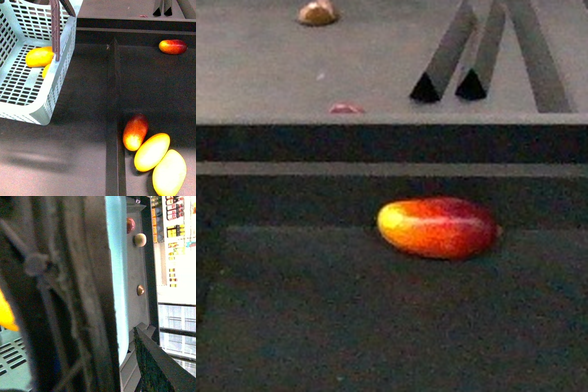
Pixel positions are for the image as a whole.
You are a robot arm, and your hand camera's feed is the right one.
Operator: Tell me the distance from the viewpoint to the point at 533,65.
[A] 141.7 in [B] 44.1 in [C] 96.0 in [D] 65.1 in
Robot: B
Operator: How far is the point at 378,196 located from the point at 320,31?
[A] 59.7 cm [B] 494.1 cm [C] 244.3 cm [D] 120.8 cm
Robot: A
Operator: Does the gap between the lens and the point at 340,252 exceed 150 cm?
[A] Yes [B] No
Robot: B
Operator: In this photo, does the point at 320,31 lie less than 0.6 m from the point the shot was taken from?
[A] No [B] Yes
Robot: A
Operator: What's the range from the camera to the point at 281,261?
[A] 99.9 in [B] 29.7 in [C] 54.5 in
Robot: B
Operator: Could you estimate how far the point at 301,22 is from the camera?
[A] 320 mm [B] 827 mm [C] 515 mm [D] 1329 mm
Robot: D
